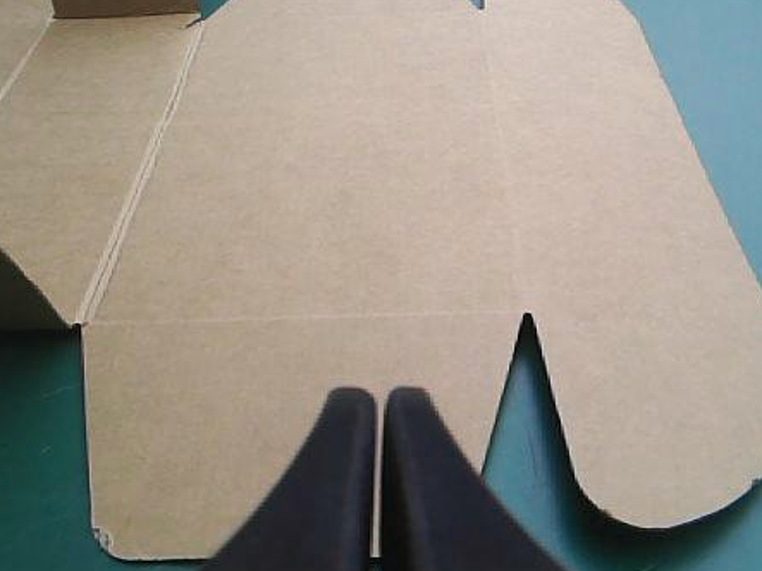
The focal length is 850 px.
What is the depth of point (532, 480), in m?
0.297
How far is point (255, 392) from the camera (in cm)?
32.4
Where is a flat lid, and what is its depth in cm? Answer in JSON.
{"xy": [334, 160], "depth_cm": 43.9}
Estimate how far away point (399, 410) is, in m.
0.109
